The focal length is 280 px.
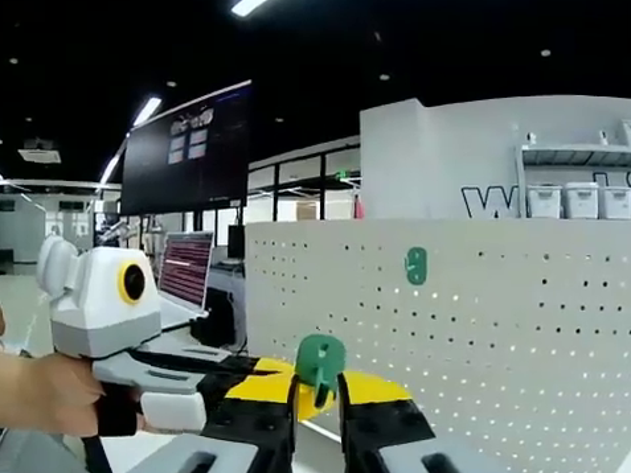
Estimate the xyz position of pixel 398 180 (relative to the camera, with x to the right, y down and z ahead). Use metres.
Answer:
(0.863, -0.585, 2.779)

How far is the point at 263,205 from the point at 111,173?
341.3 cm

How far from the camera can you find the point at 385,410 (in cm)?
7.3

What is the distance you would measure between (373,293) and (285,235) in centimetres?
18.6

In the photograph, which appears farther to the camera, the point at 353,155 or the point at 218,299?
the point at 353,155

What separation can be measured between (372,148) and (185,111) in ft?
8.31

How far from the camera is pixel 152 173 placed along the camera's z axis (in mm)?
793

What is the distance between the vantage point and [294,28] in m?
1.95

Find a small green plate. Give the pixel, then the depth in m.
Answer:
(414, 266), 0.319 m

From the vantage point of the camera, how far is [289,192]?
4813 mm

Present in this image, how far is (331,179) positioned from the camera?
425.6 cm

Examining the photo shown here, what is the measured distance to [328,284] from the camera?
40.5 cm

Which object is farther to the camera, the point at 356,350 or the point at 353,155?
the point at 353,155

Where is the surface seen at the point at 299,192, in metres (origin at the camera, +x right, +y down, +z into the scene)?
(-0.264, -0.743, 4.656)

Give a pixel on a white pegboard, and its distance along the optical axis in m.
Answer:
[511,327], 0.238 m

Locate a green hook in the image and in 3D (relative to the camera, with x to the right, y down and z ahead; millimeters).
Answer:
(320, 363), at (2, 59, 120)

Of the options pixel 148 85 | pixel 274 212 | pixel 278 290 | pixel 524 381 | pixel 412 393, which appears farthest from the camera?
pixel 274 212

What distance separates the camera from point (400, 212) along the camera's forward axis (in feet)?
9.09

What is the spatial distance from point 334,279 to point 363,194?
8.989 feet

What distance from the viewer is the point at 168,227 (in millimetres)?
4494
